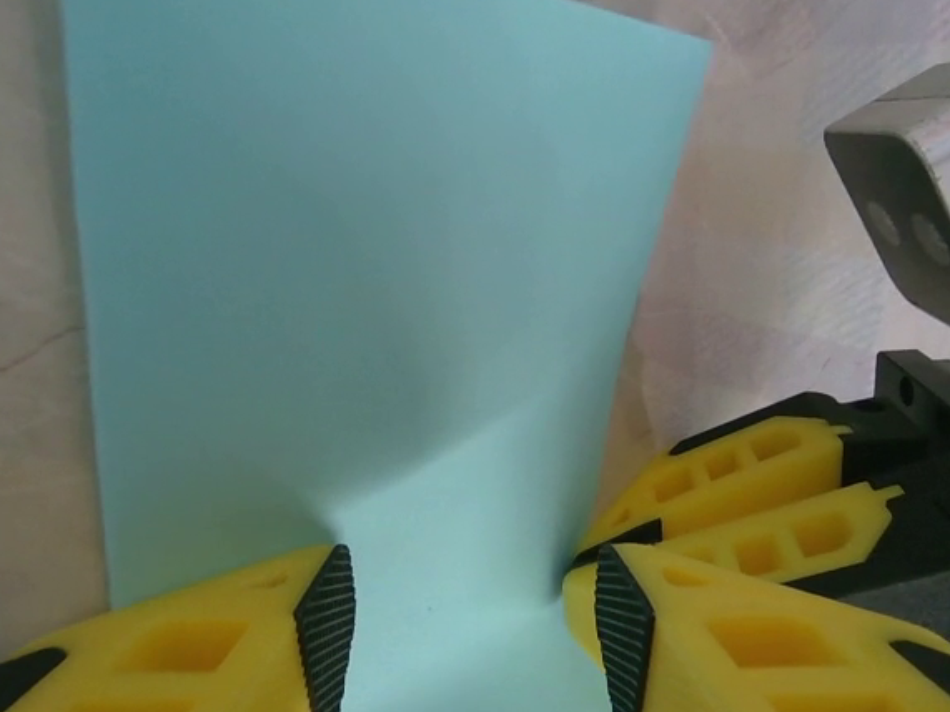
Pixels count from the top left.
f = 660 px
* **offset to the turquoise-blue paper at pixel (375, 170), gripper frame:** 0.01 metres to the left, 0.05 metres up and 0.01 metres forward
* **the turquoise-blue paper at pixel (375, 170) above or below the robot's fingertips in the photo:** above
